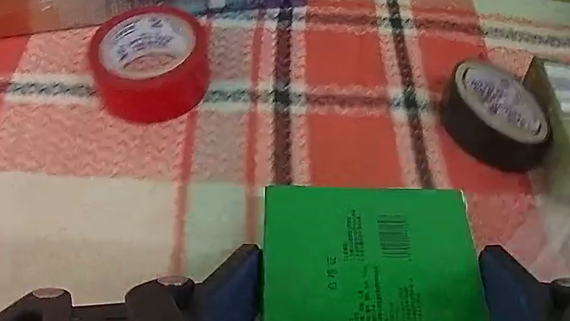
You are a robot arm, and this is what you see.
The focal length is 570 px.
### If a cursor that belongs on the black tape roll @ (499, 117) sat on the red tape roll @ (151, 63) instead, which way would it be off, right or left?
Left.

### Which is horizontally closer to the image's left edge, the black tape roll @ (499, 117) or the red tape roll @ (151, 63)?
The red tape roll.

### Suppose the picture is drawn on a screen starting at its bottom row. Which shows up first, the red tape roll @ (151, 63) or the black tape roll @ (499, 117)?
The black tape roll.

